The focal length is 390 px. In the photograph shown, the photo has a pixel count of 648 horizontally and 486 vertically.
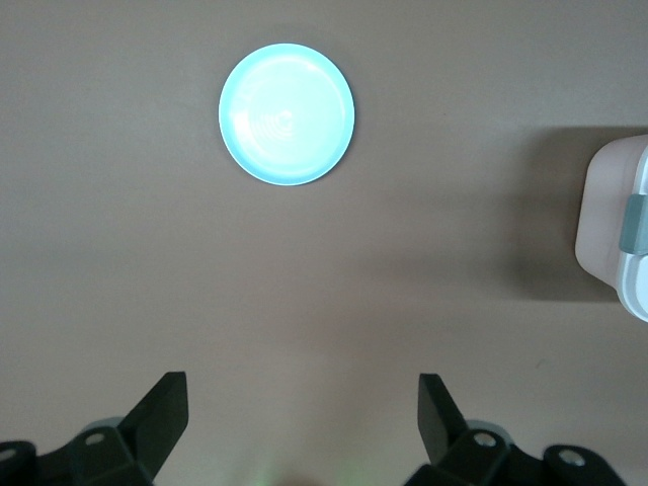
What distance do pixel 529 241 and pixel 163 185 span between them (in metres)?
0.55

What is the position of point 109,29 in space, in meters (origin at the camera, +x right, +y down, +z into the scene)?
(-0.297, -0.297, 0.531)

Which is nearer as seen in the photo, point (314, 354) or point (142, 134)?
point (142, 134)

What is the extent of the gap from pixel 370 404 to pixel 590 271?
15.42 inches

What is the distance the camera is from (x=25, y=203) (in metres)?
0.59

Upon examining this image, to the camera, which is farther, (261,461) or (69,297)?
(261,461)

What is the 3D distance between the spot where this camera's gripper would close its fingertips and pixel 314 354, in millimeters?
482

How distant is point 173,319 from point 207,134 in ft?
0.96

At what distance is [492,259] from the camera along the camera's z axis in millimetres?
590

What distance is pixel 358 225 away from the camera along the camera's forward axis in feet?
1.91

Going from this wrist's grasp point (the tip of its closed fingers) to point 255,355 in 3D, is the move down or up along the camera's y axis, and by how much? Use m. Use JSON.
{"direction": "down", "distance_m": 0.114}

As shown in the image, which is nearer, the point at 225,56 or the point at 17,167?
the point at 225,56

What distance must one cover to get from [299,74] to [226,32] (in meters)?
0.11

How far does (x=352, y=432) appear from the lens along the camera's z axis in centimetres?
66.4

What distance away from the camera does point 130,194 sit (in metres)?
0.58

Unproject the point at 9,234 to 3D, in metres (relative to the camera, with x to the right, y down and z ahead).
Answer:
(-0.489, -0.020, 0.599)

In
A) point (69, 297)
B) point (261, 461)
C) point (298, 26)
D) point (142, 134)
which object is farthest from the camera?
point (261, 461)

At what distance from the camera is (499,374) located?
63.3 centimetres

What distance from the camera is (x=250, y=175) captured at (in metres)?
0.57

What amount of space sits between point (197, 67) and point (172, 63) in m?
0.04

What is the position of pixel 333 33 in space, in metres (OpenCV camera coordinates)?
(0.009, -0.288, 0.526)

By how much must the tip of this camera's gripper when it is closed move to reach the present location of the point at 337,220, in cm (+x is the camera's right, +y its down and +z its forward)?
(2.6, -10.2, 41.8)

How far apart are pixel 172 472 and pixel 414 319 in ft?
1.67

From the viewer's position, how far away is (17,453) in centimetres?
9.7

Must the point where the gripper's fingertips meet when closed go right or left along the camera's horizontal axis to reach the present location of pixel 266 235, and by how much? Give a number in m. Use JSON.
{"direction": "left", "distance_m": 0.080}

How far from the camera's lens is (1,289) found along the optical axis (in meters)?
0.62

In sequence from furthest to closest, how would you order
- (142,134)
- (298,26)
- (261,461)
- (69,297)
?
(261,461), (69,297), (142,134), (298,26)
